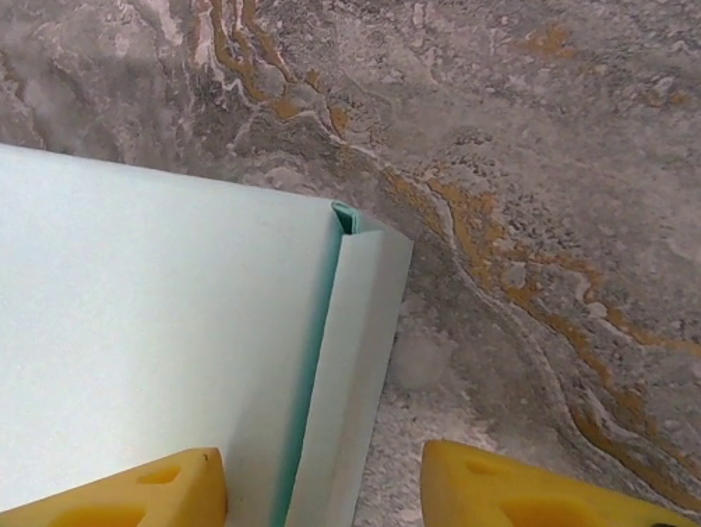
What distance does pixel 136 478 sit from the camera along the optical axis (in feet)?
0.251

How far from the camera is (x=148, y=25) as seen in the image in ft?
0.504

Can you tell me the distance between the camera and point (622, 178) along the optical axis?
112 mm

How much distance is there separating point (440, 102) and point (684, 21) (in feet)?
0.158

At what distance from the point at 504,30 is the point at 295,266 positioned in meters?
0.072

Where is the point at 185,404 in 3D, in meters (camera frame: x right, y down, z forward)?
(-0.030, 0.026, 0.098)

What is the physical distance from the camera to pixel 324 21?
0.442ft

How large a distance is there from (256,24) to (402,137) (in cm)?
5.2

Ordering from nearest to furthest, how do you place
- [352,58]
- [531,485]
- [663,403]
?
[531,485] < [663,403] < [352,58]

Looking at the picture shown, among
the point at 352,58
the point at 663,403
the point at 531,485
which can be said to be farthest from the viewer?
the point at 352,58

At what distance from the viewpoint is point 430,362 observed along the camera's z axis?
0.124m

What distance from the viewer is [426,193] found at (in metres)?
0.125

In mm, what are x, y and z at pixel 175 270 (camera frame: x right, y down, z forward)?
(-33, 1, 100)

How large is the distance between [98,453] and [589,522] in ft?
0.282

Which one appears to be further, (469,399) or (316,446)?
(469,399)

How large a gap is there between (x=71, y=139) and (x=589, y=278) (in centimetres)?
14.9

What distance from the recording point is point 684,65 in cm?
10.9

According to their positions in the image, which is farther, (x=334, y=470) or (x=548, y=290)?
(x=548, y=290)

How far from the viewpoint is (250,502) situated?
94 mm

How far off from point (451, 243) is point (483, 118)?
0.028 metres

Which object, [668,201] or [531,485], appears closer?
[531,485]

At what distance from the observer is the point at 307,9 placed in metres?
0.136

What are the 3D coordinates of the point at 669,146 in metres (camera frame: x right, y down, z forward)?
(0.062, -0.023, 0.109)
